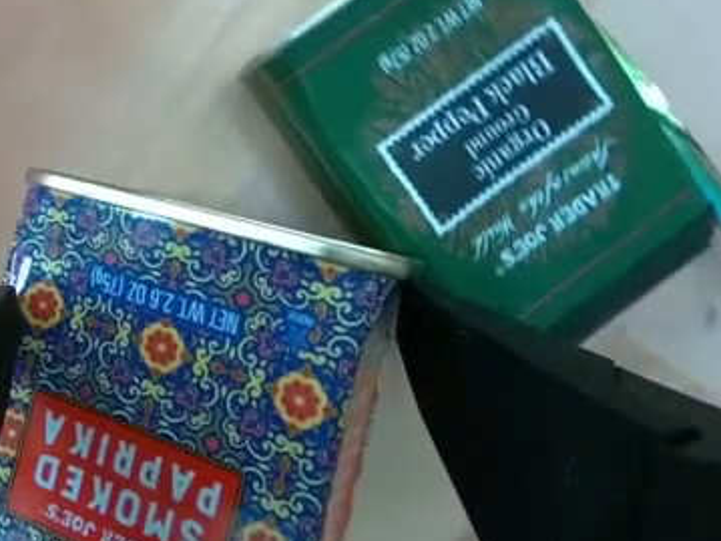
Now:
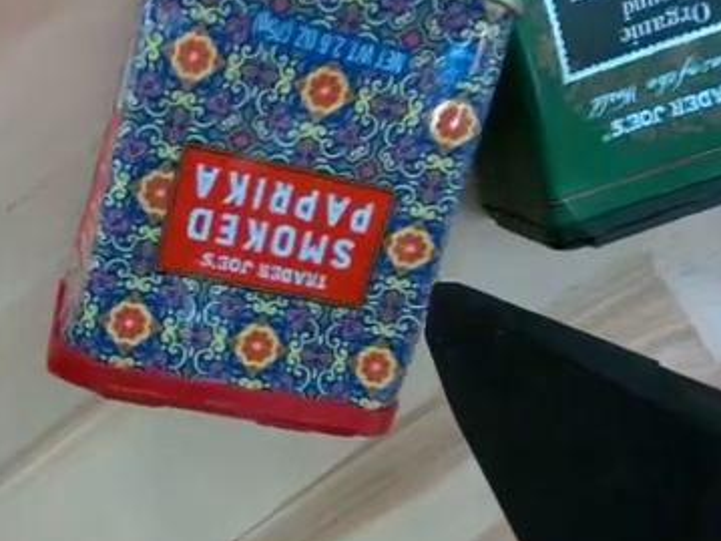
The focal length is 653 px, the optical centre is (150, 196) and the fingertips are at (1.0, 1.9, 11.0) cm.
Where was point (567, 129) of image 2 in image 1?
[459, 276]
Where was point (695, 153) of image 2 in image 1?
[595, 257]
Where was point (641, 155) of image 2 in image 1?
[543, 276]
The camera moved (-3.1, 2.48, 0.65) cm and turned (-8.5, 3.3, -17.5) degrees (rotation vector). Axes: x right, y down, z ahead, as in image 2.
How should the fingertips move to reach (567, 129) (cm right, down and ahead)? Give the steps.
Match in image 1: (459, 276)
Lens distortion: small
Corrected for the turn = (459, 276) rotated by (8.5, -3.3, 17.5) degrees = (388, 259)
Disparity in x = 388 - 567 = -179 px
Pixels from centre = 388 - 150 = 238 px
Depth = (focal length * move right - pixels from centre * move ahead) / disparity = (653 * (-3.1) - 238 * 0.65) / (-179) = (-2024.3 - 154.7) / (-179) = -2179 / (-179) = 12.2 cm
Right of the camera = (x - centre x) * depth / focal length = (567 - 150) * 12.2 / 653 = 7.8 cm
Down from the camera = (y - centre y) * depth / focal length = (129 - 196) * 12.2 / 653 = -1.3 cm
From the fingertips = (right, down, depth) - fingertips = (7.8, -1.3, 12.2) - (1.0, 1.9, 11.0) = (6.8, -3.2, 1.2) cm
If I closed now, would that point be between the fingertips? no
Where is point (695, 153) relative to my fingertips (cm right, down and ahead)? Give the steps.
Match in image 1: (595, 257)
Lens distortion: small
Corrected for the turn = (595, 257) rotated by (8.5, -3.3, 17.5) degrees = (513, 280)
Disparity in x = 513 - 695 = -182 px
Pixels from centre = 513 - 150 = 363 px
Depth = (focal length * move right - pixels from centre * move ahead) / disparity = (653 * (-3.1) - 363 * 0.65) / (-182) = (-2024.3 - 235.95) / (-182) = -2260.25 / (-182) = 12.4 cm
Right of the camera: about 10.5 cm
Down from the camera: about -0.8 cm
From the fingertips = (right, down, depth) - fingertips = (10.5, -0.8, 12.4) - (1.0, 1.9, 11.0) = (9.5, -2.7, 1.4) cm
If I closed now, would that point be between the fingertips? no
